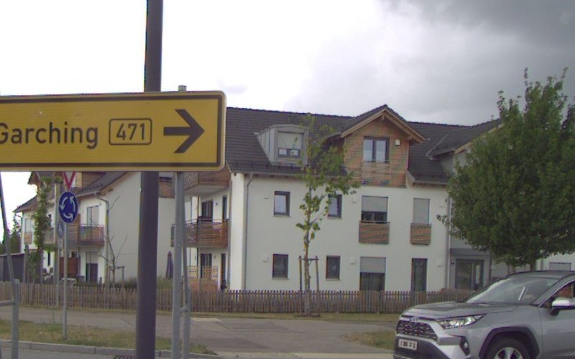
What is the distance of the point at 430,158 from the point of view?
3639cm

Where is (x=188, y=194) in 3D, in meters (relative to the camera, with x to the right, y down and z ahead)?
(-6.06, 0.83, 40.92)

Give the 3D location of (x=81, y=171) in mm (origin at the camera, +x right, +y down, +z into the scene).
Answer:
(-1293, -63, 4104)

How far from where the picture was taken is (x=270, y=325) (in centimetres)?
1779

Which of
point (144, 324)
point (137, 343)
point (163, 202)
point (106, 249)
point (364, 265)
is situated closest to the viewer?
point (137, 343)

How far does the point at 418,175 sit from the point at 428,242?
3422 mm

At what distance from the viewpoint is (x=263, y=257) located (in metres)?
31.9

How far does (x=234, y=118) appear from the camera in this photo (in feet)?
13.1

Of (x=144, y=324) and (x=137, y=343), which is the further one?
(x=144, y=324)

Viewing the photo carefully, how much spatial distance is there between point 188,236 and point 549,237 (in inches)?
740

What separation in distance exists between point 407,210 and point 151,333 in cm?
2304

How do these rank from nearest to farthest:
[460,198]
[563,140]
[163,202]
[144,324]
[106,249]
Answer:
[106,249]
[144,324]
[563,140]
[460,198]
[163,202]

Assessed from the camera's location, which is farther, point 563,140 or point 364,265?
point 364,265

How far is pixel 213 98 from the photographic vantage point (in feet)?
13.1

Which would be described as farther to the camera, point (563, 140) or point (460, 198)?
point (460, 198)

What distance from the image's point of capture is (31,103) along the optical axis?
13.2ft

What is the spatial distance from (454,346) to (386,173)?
2548cm

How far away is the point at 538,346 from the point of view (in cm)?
968

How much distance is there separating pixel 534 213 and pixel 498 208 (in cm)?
151

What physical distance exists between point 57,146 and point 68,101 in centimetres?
27

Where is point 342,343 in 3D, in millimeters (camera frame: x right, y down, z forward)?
(1116, 3222, 13769)

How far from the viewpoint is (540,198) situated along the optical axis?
60.7 ft

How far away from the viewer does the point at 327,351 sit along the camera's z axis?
40.0ft
